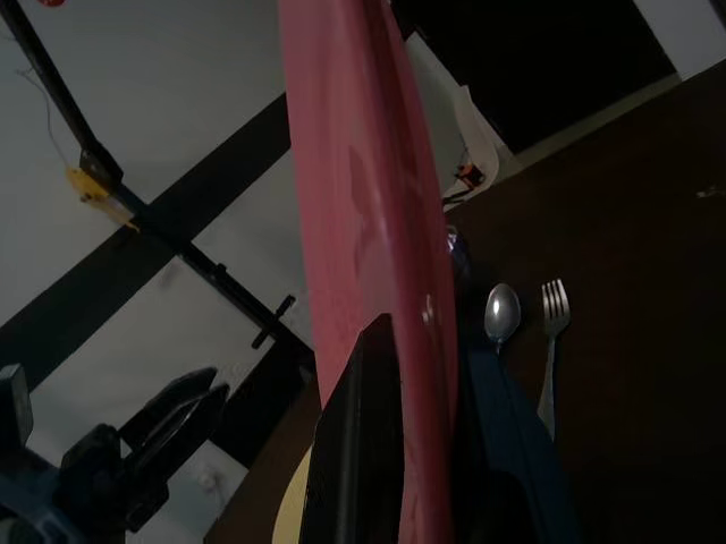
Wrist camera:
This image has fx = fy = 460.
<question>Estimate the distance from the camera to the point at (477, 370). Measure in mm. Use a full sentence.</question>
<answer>Seen from the camera, the point at (477, 370) lies at a depth of 76 millimetres.</answer>
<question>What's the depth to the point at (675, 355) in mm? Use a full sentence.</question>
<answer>From where the picture was taken, the point at (675, 355) is about 276 millimetres away.</answer>
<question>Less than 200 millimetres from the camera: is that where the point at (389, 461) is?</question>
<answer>yes</answer>
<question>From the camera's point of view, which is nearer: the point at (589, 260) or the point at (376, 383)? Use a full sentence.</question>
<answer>Of the two, the point at (589, 260) and the point at (376, 383), the one nearest the camera is the point at (376, 383).</answer>
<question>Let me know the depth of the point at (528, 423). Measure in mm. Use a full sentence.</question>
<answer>The point at (528, 423) is at a depth of 71 millimetres.</answer>
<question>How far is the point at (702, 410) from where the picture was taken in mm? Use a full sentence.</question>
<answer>From where the picture was taken, the point at (702, 410) is about 239 millimetres away.</answer>
